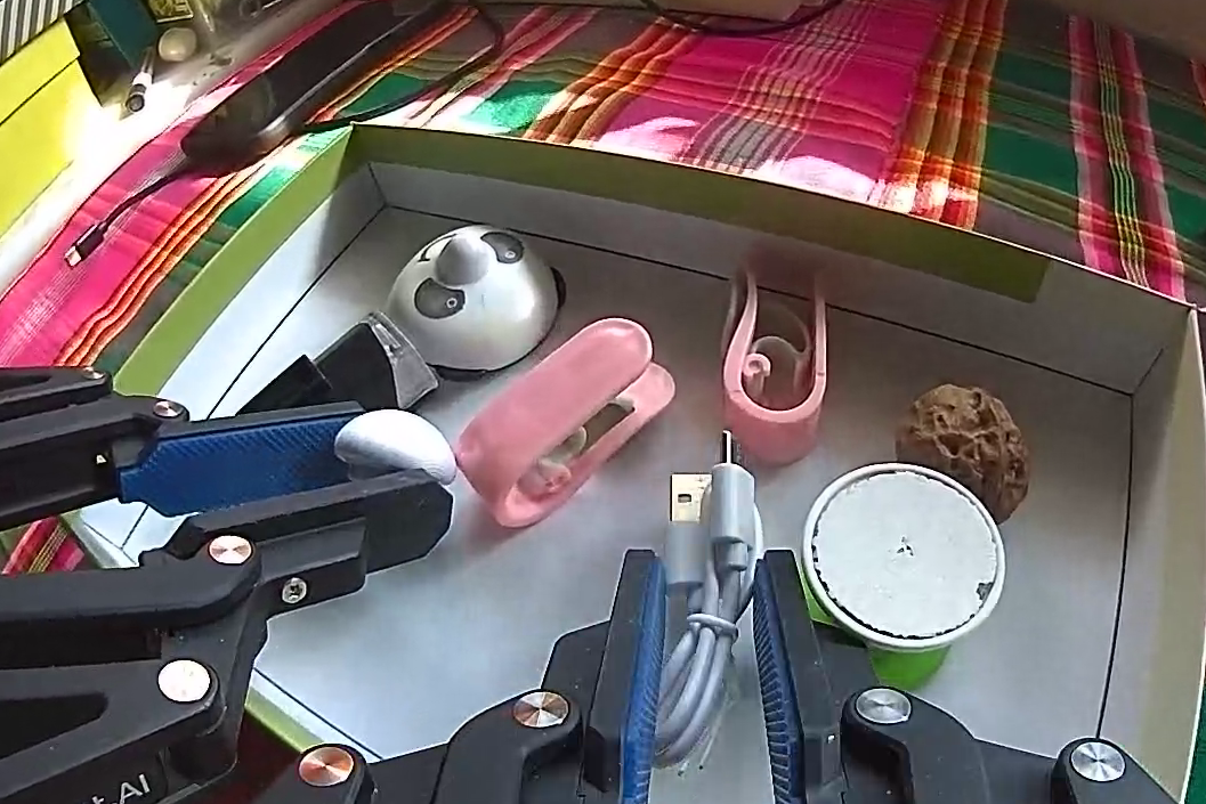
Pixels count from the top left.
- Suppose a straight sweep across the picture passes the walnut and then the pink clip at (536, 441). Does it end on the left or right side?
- Left
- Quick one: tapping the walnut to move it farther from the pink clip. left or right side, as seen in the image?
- Left
